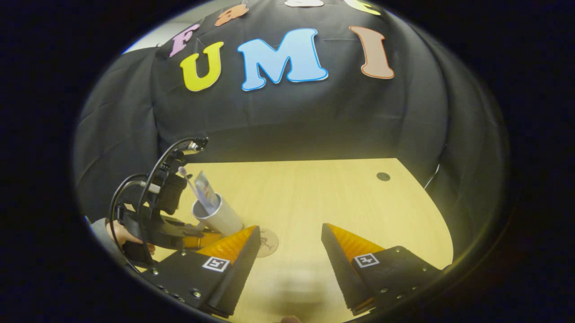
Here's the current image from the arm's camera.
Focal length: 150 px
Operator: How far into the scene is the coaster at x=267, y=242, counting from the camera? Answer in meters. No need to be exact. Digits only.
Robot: 0.26
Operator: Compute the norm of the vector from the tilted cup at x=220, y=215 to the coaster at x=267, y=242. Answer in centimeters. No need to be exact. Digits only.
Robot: 12
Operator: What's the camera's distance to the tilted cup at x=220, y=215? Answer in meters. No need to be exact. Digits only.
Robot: 0.23
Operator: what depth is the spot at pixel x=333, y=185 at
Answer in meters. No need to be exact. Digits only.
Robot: 0.42
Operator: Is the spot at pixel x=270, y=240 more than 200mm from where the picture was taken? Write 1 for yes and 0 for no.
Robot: 1
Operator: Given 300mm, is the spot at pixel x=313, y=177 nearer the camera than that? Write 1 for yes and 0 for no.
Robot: 0
